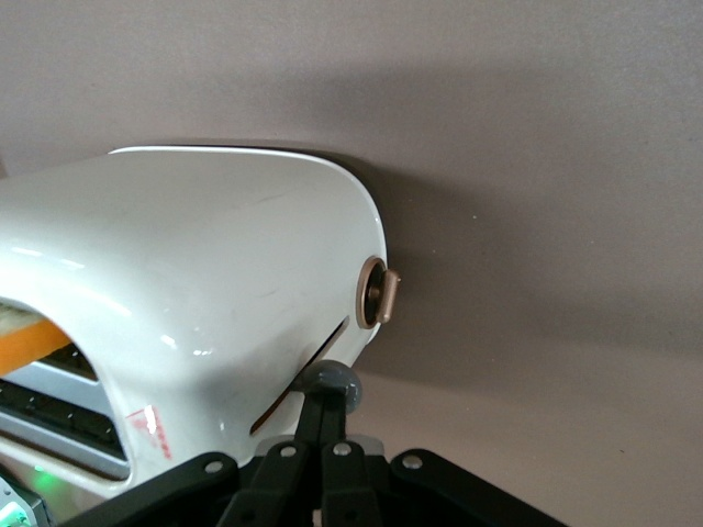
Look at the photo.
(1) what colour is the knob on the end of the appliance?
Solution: copper brown
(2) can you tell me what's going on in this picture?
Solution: a black robot gripper is right up against the end of a shiny white toaster with a copper-coloured knob, sitting on a plain greyish-beige surface.
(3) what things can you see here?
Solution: a toaster, a knob, a gripper, a plain surface
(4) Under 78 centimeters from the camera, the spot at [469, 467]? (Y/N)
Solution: Y
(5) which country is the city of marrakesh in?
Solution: morocco
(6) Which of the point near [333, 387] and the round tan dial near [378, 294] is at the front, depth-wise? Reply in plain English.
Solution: Looking at the point near [333, 387] and the round tan dial near [378, 294], the camera sits closer to the point near [333, 387].
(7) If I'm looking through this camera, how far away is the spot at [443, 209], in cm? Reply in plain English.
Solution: Measured from the camera, the spot at [443, 209] is 24.5 centimeters away.
